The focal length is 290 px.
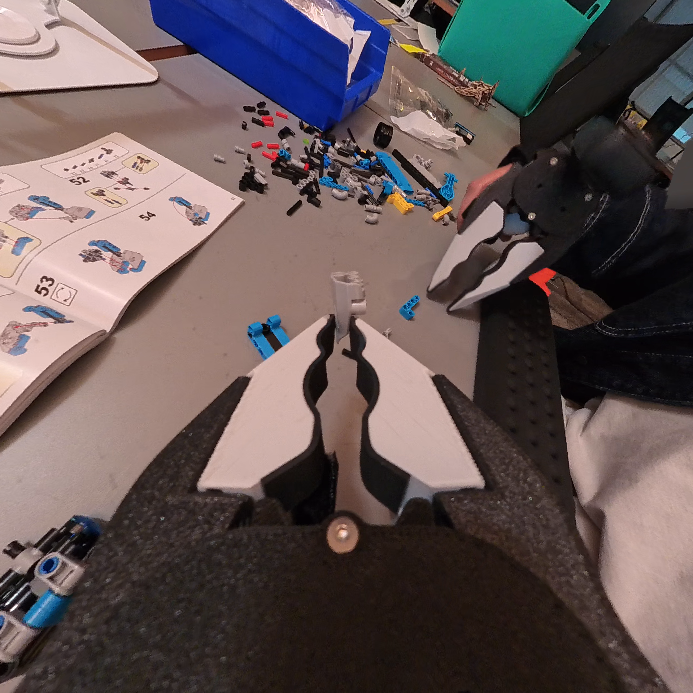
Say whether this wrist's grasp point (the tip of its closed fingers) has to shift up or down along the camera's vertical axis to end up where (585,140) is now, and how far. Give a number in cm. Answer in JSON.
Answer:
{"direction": "up", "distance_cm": 13.2}

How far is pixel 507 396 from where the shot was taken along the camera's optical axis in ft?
0.889

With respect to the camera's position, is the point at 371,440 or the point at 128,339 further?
the point at 128,339

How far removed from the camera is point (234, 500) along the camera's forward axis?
0.198ft

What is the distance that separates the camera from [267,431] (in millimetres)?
76

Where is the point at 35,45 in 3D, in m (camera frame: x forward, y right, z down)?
(0.277, -0.296, -0.287)

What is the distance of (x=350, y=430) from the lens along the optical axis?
21.8 centimetres

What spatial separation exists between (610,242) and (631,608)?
0.350 meters

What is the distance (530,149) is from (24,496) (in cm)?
114.1

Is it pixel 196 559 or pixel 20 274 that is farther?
pixel 20 274

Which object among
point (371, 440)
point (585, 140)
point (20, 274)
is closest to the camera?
point (371, 440)

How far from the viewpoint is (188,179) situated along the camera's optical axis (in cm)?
27.7

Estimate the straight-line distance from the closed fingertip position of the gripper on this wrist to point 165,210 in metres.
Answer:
0.207

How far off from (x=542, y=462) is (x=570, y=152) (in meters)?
0.262

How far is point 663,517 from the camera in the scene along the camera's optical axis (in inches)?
8.77

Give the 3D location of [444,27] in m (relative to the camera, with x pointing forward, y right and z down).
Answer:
(2.063, 0.695, -2.262)

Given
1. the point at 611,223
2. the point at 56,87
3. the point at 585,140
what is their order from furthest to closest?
the point at 611,223 > the point at 56,87 > the point at 585,140

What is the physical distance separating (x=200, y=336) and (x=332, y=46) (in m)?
0.385

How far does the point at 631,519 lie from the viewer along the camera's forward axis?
0.233 metres

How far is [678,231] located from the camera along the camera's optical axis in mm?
319

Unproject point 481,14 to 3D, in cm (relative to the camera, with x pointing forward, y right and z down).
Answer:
(93.4, 43.4, -106.8)

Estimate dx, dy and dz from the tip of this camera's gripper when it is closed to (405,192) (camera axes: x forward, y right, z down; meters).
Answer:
(0.275, 0.087, -0.212)

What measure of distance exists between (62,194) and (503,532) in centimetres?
31.8

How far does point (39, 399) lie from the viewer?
15.8 centimetres

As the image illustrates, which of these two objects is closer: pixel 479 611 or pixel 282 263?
pixel 479 611

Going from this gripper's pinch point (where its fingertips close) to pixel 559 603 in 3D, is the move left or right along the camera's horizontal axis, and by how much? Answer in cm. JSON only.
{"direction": "right", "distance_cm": 3.2}

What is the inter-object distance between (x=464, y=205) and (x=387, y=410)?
1.039ft
